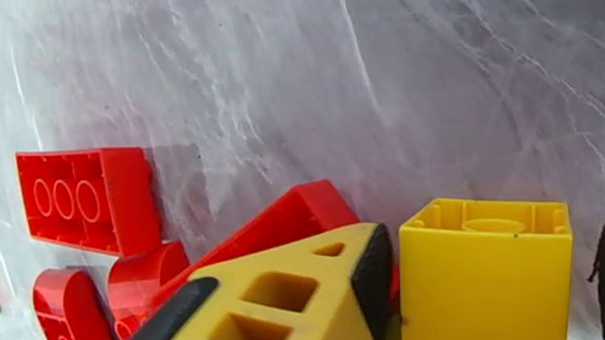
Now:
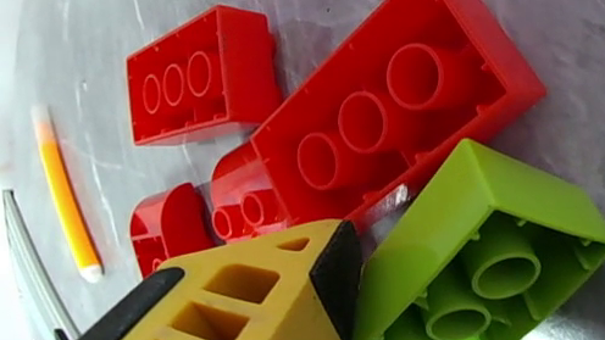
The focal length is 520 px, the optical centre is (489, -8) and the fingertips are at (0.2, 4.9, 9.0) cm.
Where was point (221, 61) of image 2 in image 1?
[108, 199]
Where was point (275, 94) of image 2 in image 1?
[155, 221]
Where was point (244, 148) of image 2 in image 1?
[135, 263]
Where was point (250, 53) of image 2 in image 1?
[132, 189]
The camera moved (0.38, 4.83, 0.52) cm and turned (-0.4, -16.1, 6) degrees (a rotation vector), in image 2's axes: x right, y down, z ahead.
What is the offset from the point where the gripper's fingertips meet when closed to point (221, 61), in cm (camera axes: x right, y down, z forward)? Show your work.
Same point in image 1: (108, 199)
Lens distortion: too large to triangulate
Estimated depth ≈ 12.1 cm
Right of the camera ≈ -7.0 cm
Down from the camera ≈ 1.8 cm
From the fingertips = (right, down, depth) - fingertips = (-7.0, 1.8, 12.1) - (0.2, 4.9, 9.0) = (-7.2, -3.1, 3.1) cm
If I closed now, would that point be between the fingertips? no
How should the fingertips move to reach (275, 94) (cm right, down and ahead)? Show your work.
Same point in image 1: (155, 221)
Lens distortion: too large to triangulate
Estimated depth ≈ 13.5 cm
Right of the camera ≈ -6.1 cm
Down from the camera ≈ 2.9 cm
From the fingertips = (right, down, depth) - fingertips = (-6.1, 2.9, 13.5) - (0.2, 4.9, 9.0) = (-6.3, -2.0, 4.5) cm
If I closed now, would that point be between the fingertips? no
